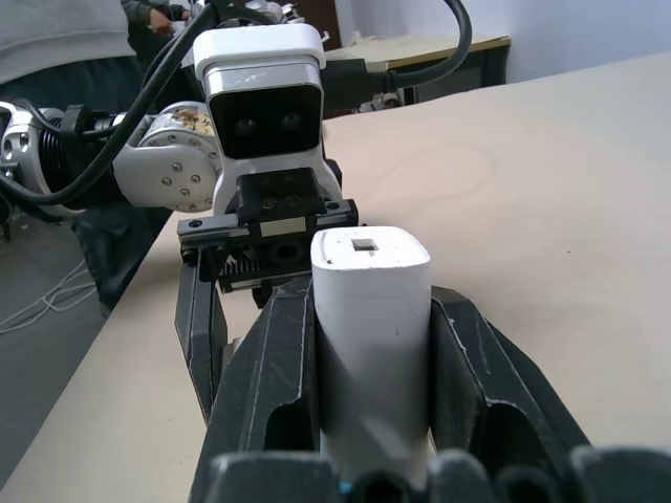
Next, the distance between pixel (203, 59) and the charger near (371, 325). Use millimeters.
~113 mm

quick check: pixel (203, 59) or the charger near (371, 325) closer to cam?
The charger near (371, 325)

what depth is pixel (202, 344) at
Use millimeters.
~129 mm

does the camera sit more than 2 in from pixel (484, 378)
Yes

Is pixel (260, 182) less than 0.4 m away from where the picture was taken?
Yes

